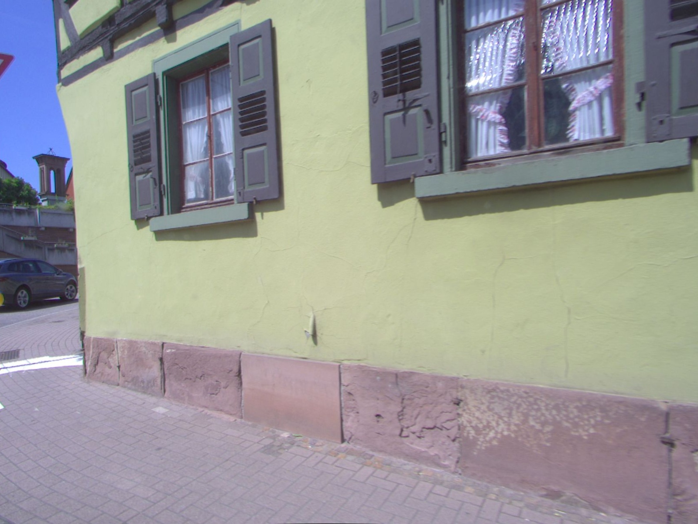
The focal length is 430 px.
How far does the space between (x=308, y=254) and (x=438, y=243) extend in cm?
106

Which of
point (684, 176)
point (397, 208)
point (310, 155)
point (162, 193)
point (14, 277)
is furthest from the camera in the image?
point (14, 277)

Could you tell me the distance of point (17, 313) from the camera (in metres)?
12.2

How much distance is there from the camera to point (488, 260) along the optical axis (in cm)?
270

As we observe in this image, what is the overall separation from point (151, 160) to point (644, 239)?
4139 mm

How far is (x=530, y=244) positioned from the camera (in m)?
2.58

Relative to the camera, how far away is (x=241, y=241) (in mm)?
3727

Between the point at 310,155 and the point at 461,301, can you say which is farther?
the point at 310,155

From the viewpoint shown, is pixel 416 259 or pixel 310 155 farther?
pixel 310 155

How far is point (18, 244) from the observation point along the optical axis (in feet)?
84.6

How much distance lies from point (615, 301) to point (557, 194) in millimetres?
632

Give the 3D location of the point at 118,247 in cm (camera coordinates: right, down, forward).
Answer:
(-259, -16, 467)

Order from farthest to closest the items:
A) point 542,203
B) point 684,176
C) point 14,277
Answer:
point 14,277 → point 542,203 → point 684,176

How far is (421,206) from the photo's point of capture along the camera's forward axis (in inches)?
114

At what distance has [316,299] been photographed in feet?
10.9

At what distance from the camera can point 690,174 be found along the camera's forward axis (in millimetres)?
2172

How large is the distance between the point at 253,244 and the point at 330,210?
837 millimetres

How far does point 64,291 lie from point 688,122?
1841 cm

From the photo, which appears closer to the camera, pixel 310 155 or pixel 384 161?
pixel 384 161

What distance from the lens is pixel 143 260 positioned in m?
4.45

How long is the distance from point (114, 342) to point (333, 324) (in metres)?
2.91

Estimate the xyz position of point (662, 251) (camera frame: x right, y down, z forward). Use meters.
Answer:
(1.58, -0.05, 2.25)

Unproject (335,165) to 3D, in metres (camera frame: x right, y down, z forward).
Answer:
(-0.11, -0.69, 3.21)
